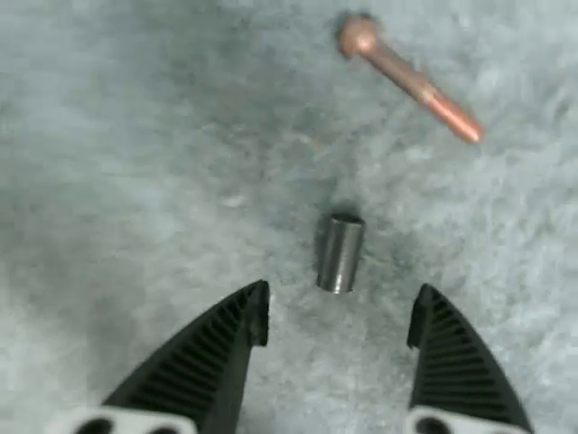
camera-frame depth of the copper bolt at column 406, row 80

17.0 cm.

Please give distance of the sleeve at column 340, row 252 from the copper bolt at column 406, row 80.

7.7 cm.

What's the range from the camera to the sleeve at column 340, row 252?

17.6 cm.

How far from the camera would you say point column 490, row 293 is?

17.5 cm.

